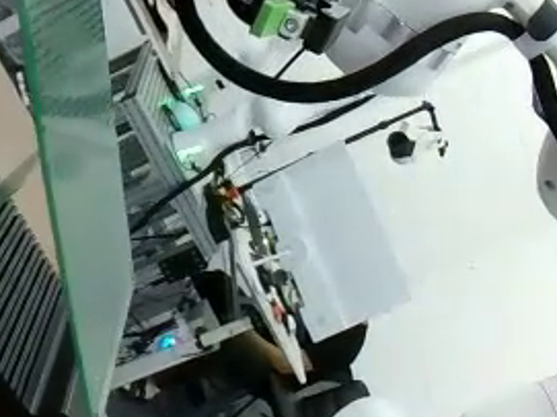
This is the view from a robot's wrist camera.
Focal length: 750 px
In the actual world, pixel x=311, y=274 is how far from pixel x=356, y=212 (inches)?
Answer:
about 11.0 in
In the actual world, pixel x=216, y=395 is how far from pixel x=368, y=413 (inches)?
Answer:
about 113.3 in
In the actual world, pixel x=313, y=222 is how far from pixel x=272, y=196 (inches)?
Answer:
about 7.3 in
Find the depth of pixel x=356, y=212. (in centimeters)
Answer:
about 272.0 cm
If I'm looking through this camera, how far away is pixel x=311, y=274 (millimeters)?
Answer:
about 2699 mm
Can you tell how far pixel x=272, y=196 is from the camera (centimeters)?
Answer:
about 277.8 cm
